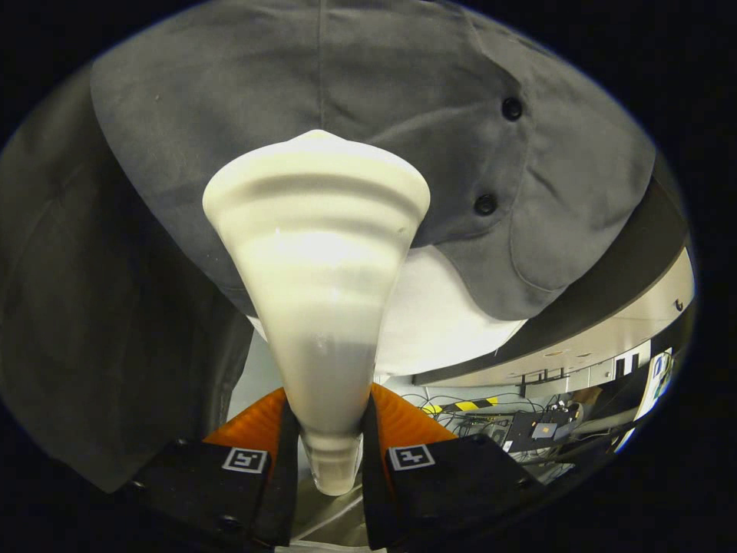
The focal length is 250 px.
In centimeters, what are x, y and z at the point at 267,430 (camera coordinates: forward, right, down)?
(8.0, -4.0, 7.4)

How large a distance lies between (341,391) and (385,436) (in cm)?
3.0

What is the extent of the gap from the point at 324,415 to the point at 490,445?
0.237 feet

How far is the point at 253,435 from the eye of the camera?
0.074m

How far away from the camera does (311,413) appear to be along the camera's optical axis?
0.309 ft

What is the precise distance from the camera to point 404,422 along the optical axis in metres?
0.093

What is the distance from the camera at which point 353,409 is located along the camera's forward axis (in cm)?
9.9

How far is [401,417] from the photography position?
0.316 feet

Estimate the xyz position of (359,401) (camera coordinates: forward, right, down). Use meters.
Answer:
(0.102, -0.002, 0.065)

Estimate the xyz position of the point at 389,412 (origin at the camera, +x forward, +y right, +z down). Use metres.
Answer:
(0.102, 0.012, 0.072)

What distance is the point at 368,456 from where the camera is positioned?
0.069 meters

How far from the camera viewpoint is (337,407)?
0.313 feet

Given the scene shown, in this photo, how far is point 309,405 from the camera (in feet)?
0.310

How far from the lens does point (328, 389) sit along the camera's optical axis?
94 mm
